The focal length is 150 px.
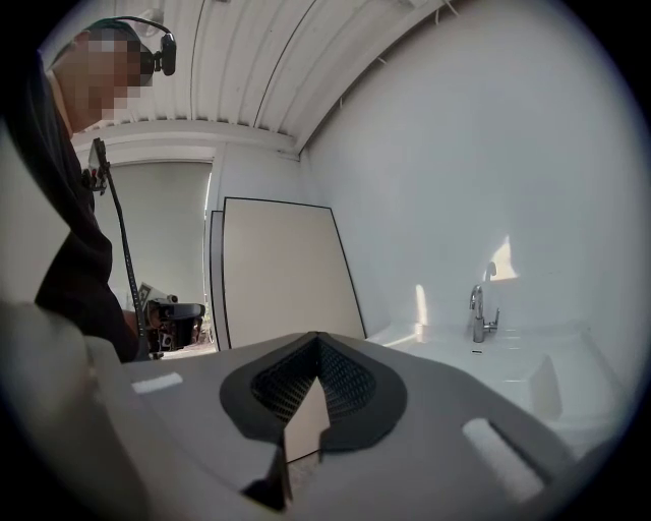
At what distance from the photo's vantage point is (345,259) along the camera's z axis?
1.268 metres

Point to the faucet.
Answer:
(476,315)

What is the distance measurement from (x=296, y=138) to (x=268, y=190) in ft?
2.847

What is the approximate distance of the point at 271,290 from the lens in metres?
0.907

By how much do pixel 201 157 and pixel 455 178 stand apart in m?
2.326

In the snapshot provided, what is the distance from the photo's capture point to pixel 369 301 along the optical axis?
1072mm

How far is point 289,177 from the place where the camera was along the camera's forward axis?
1.697m

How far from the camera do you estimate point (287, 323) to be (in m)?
0.883

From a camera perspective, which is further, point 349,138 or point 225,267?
point 349,138

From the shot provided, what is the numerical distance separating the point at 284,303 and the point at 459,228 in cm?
103.6

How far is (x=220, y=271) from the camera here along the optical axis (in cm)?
107.8

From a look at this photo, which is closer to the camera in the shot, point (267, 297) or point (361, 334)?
point (267, 297)

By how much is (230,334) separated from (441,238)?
1214 millimetres

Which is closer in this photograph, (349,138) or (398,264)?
(398,264)

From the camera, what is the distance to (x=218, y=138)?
4.149 feet

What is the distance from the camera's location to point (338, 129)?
1.250m

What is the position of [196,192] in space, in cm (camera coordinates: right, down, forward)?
(-135.3, -72.7, 133.4)

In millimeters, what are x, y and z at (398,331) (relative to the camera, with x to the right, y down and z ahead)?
(469, 437, 830)
